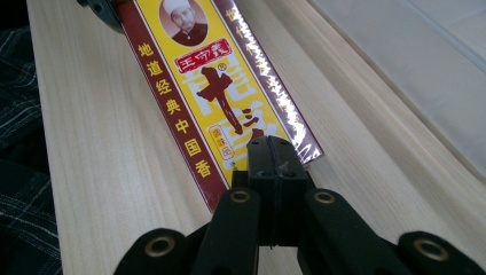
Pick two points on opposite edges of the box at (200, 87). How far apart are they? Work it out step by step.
Physical span ≈ 5.6 cm
Edge pixels: (160, 107), (265, 55)
Span in pixels = √((265 − 160)² + (107 − 55)²) = 117 px
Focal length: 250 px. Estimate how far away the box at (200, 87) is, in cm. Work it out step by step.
Depth = focal length × physical span ÷ span in pixels = 250 × 5.6 ÷ 117 = 12.0 cm
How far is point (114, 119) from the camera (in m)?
0.161
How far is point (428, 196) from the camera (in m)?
0.126
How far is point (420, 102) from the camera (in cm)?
14.0
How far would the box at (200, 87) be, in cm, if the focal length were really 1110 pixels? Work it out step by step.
Depth = focal length × physical span ÷ span in pixels = 1110 × 5.6 ÷ 117 = 53.1 cm
